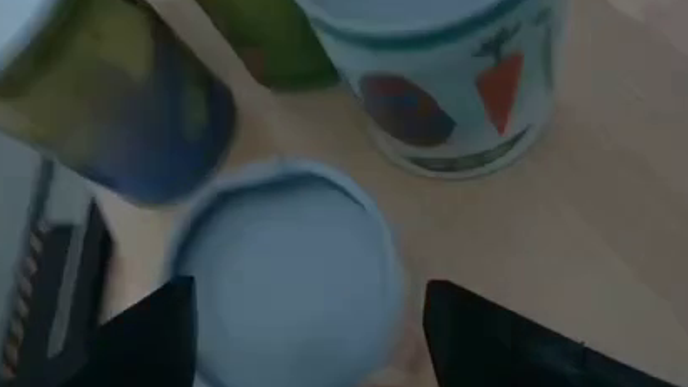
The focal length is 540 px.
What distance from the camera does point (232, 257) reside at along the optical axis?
0.446 feet

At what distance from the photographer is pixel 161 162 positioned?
182mm

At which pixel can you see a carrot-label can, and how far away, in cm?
(440, 10), 10.7 cm

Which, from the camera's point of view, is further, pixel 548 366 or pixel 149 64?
pixel 149 64

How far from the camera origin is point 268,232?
0.136 metres

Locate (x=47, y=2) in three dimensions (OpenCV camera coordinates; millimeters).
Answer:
(-72, -47, 124)

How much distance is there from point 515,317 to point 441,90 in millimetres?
56

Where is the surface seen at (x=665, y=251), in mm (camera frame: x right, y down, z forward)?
(77, 14, 141)

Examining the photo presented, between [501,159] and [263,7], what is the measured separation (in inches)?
3.19

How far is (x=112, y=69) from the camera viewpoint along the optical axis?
15.0cm

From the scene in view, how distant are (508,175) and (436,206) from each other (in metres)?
0.022

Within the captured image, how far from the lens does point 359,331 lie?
0.396ft

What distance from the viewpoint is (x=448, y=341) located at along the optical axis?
0.099m

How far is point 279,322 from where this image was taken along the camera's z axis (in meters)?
0.127

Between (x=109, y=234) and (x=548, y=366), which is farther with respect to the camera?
(x=109, y=234)

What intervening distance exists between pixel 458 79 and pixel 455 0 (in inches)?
0.78

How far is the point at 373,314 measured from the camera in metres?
0.121

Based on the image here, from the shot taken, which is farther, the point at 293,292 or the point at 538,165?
the point at 538,165
